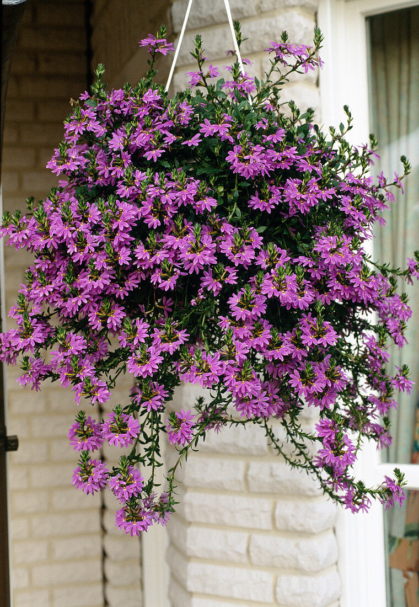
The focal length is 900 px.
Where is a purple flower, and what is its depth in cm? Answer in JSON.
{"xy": [120, 429], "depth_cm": 108.0}
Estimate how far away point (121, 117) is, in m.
1.195
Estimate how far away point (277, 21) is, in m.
1.549
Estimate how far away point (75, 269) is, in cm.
113.9
